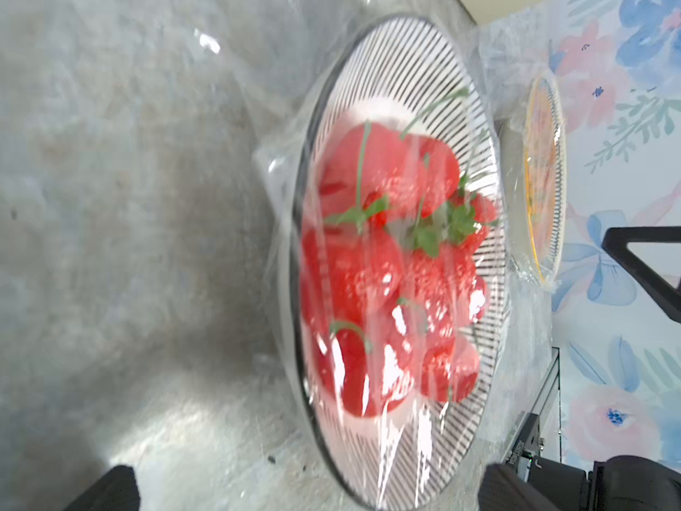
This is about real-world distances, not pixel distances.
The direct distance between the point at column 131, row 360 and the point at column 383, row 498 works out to 10.4 centimeters.
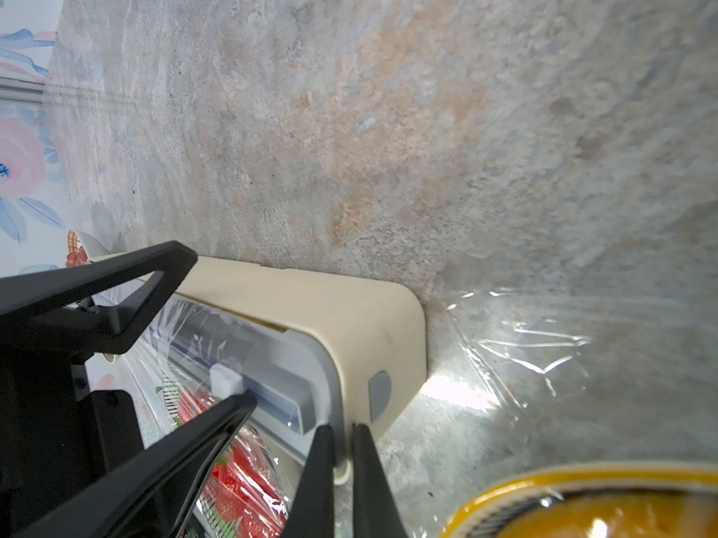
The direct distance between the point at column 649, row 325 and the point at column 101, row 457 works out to 20.7 centimeters.
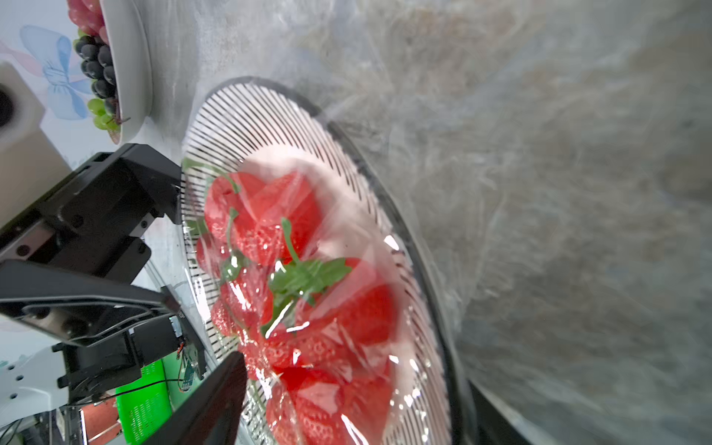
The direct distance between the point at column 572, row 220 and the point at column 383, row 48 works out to 8.1 centimeters.
